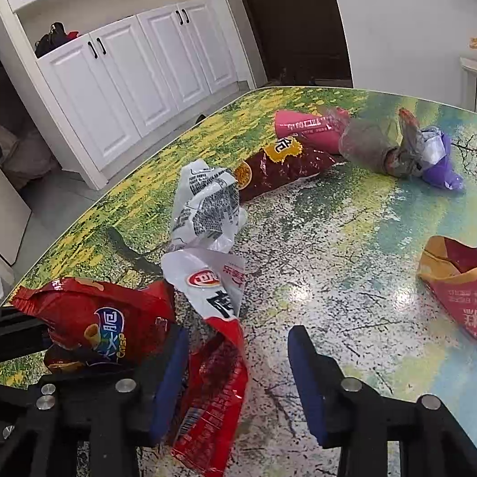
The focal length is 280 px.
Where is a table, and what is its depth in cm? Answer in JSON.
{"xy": [355, 228], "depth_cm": 16.7}
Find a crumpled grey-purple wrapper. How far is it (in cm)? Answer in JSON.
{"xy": [405, 147], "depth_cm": 16.2}
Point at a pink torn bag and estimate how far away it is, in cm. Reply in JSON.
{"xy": [472, 295], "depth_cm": 9.3}
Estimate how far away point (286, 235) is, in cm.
18.1
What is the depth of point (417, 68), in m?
0.870
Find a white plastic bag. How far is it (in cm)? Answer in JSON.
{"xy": [206, 210], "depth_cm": 16.6}
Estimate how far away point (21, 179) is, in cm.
210.7
